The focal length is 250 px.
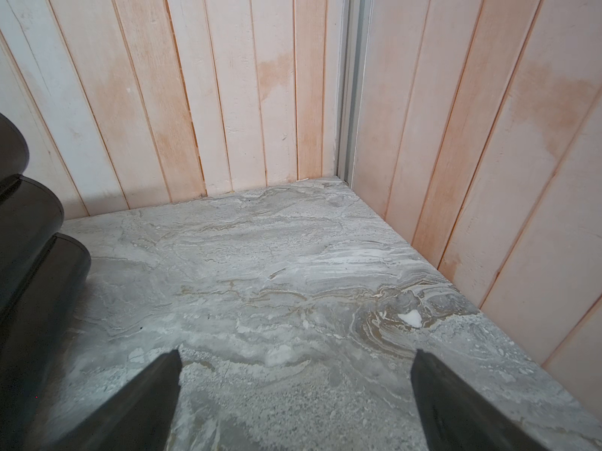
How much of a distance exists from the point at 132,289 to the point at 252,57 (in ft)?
1.201

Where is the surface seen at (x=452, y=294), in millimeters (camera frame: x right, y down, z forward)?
(171, 73, 287)

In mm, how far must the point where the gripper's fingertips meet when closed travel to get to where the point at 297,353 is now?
150

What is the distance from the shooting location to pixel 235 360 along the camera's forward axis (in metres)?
0.228

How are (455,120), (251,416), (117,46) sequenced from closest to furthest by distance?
(251,416) → (455,120) → (117,46)

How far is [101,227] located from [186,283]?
21.2 cm

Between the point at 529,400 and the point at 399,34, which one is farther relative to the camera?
the point at 399,34

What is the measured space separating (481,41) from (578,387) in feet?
1.065

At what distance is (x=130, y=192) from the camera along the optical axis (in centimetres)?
45.0

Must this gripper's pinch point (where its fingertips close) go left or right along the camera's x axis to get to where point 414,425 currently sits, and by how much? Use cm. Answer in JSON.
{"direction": "right", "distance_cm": 8.4}

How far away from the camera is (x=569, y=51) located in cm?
20.6

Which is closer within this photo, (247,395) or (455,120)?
(247,395)

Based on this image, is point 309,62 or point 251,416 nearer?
point 251,416

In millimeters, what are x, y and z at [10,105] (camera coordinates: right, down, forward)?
(-412, -160, 351)

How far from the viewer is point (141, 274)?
309 mm

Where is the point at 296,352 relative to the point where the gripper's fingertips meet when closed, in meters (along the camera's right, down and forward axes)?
(-0.004, 0.060, 0.138)

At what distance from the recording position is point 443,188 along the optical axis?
346mm

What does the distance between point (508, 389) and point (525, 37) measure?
290 millimetres

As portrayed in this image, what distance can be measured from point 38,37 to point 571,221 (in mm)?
637

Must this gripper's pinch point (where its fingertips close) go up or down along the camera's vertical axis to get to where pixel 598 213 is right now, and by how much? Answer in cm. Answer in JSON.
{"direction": "up", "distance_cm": 5.9}

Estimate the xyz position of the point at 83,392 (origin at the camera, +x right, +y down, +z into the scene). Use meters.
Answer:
(-0.176, 0.126, 0.204)

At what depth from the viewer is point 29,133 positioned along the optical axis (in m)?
0.371

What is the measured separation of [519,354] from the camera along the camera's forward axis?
233 mm

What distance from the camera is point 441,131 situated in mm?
335

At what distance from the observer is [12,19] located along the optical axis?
0.314 metres

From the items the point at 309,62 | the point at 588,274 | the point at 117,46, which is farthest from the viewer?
the point at 309,62

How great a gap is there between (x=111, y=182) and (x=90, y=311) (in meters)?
0.251
